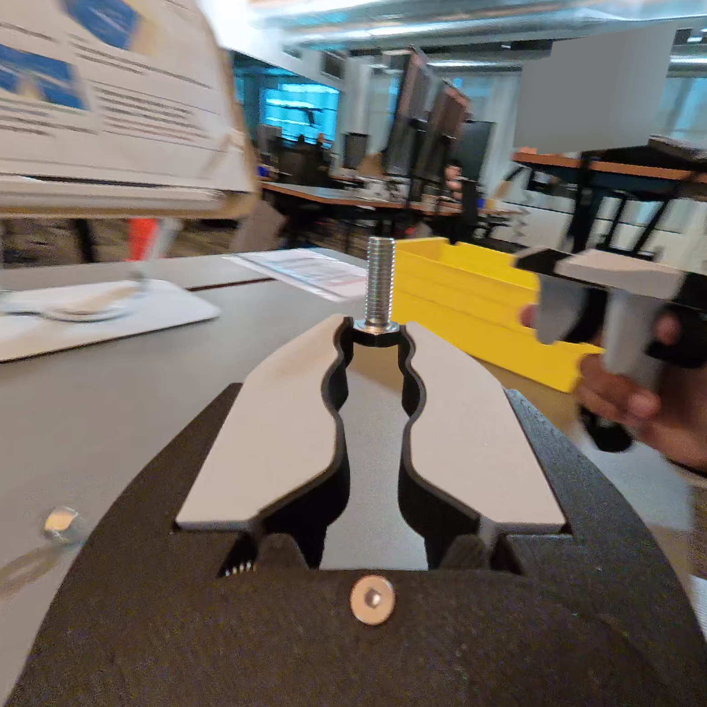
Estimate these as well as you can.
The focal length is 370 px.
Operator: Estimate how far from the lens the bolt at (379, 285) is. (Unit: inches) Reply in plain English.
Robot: The estimated depth of the bolt at (379, 285) from the camera is 4.9 inches.
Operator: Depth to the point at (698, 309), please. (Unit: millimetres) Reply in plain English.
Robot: The point at (698, 309) is at a depth of 176 millimetres.
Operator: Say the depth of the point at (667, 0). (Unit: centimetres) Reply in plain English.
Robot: The distance from the camera to the point at (667, 0) is 338.4 centimetres.
